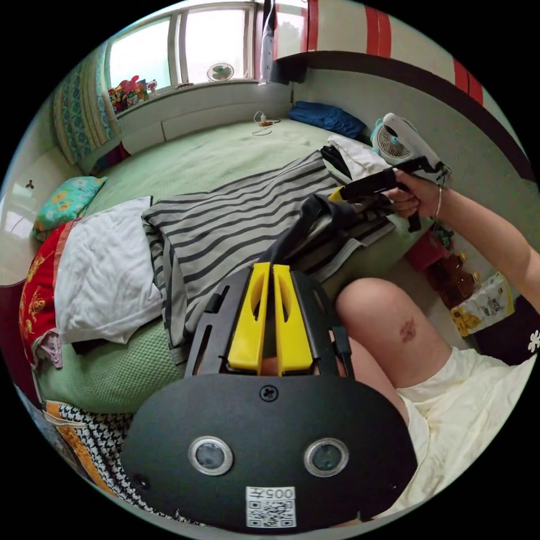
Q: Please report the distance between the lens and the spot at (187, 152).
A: The spot at (187, 152) sits 718 millimetres from the camera.
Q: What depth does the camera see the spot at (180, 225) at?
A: The distance between the camera and the spot at (180, 225) comes out to 338 millimetres.
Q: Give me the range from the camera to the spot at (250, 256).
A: Looking through the camera, the spot at (250, 256) is about 334 millimetres away.
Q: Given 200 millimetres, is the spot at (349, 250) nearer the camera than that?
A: nope
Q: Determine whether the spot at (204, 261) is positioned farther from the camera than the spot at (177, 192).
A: nope
